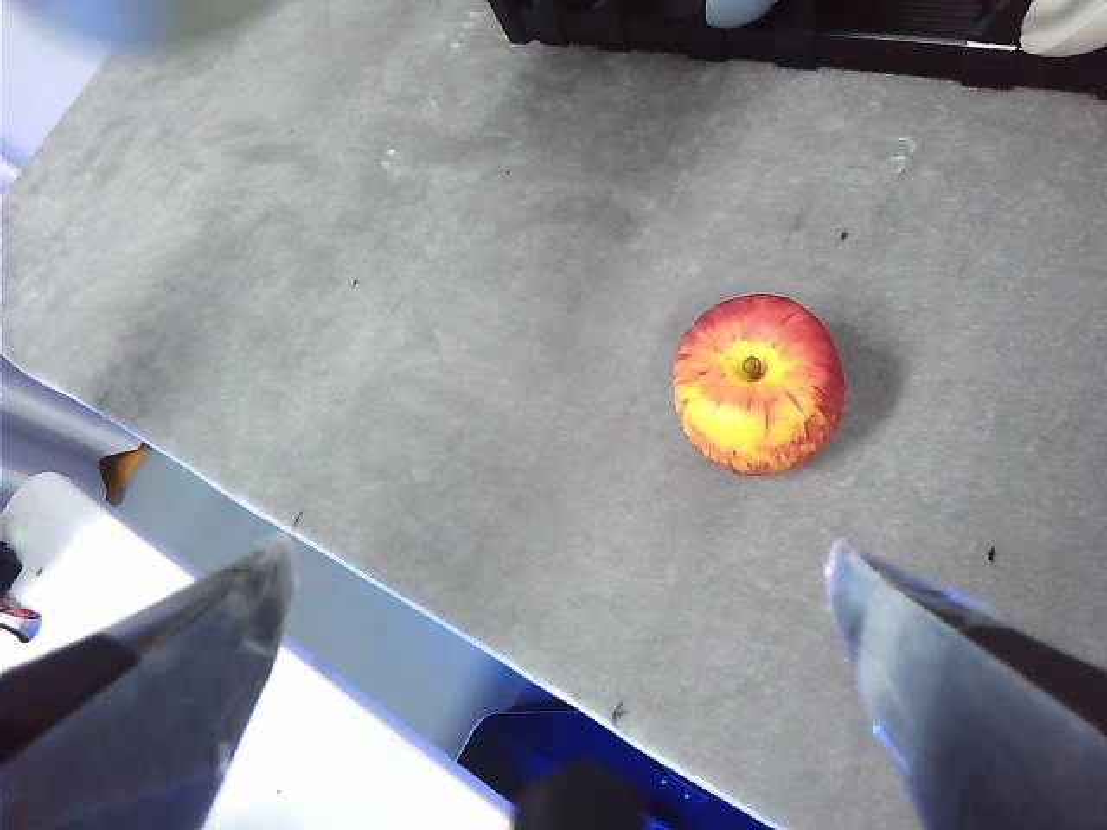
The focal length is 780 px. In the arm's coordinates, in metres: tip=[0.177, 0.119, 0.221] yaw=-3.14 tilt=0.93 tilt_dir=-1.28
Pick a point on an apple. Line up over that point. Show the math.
Apple: at (760, 383)
Spot straight below the gripper: (752, 727)
Error right in the image ≈ 0.024 m
Error up in the image ≈ 0.115 m
Image right, in the arm's axes = (cos(yaw), sin(yaw)) = (cos(-3.14), sin(-3.14)) = (-1.000, -0.002)
Image up, in the arm's axes = (-sin(yaw), cos(yaw)) = (0.002, -1.000)
Move = error right · image right + error up · image up = 0.024 · (-1.000, -0.002) + 0.115 · (0.002, -1.000) = (-0.024, -0.115) m
New position = tip + move = (0.177, 0.119) + (-0.024, -0.115) = (0.153, 0.004) m
Length of the move = √((-0.024)² + (-0.115)²) = 0.117 m
Lined up before moving (within 0.02 m)? 0.117 ≥ 0.02, so no
